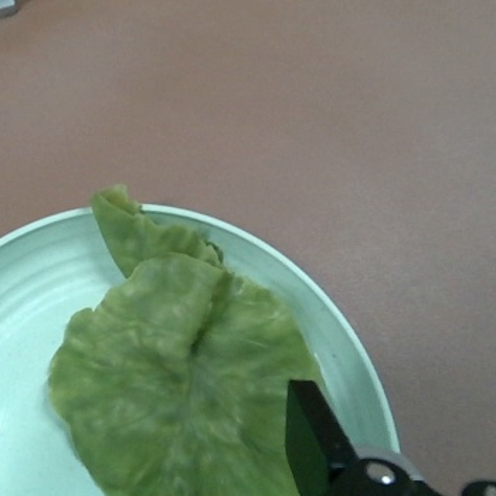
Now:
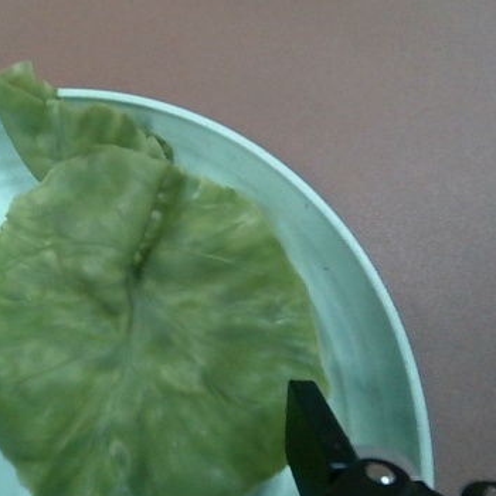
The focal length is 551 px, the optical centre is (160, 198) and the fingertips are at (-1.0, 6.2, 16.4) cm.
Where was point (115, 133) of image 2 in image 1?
[185, 245]
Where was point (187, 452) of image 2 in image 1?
[231, 488]
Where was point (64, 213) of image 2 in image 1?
[145, 303]
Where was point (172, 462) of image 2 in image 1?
[219, 495]
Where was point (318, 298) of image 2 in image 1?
[327, 377]
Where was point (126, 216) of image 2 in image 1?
[192, 309]
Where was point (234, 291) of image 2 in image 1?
[265, 368]
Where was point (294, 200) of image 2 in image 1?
[313, 302]
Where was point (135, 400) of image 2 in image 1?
[191, 447]
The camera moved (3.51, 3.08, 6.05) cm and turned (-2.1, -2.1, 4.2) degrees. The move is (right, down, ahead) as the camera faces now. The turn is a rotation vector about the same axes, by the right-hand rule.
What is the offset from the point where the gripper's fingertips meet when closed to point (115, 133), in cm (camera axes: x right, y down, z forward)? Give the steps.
Match in image 1: (185, 245)
Lens distortion: small
Corrected for the turn = (185, 245) rotated by (2.1, 2.1, -4.2) degrees = (208, 222)
Shift in x = 208 - 115 = 93 px
Pixels from centre = 208 - 160 = 48 px
Depth = (focal length * move right - pixels from centre * move ahead) / shift = (551 * 3.51 - 48 * 6.05) / 93 = (1934.01 - 290.4) / 93 = 1643.61 / 93 = 17.7 cm
Right of the camera = (x - centre x) * depth / focal length = (115 - 160) * 17.7 / 551 = -1.4 cm
Down from the camera = (y - centre y) * depth / focal length = (133 - 198) * 17.7 / 551 = -2.1 cm
Offset = (right, down, depth) - fingertips = (-1.4, -2.1, 17.7) - (-1.0, 6.2, 16.4) = (-0.4, -8.3, 1.3) cm
Would closing now pinch that exact spot? no
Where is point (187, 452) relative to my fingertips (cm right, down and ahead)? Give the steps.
Match in image 1: (231, 488)
Lens distortion: small
Corrected for the turn = (231, 488) rotated by (2.1, 2.1, -4.2) degrees = (270, 458)
Shift in x = 270 - 187 = 83 px
Pixels from centre = 270 - 160 = 110 px
Depth = (focal length * move right - pixels from centre * move ahead) / shift = (551 * 3.51 - 110 * 6.05) / 83 = (1934.01 - 665.5) / 83 = 1268.51 / 83 = 15.3 cm
Right of the camera = (x - centre x) * depth / focal length = (187 - 160) * 15.3 / 551 = 0.7 cm
Down from the camera = (y - centre y) * depth / focal length = (452 - 198) * 15.3 / 551 = 7.1 cm
Offset = (right, down, depth) - fingertips = (0.7, 7.1, 15.3) - (-1.0, 6.2, 16.4) = (1.7, 0.9, -1.1) cm
Would closing now pinch that exact spot? yes
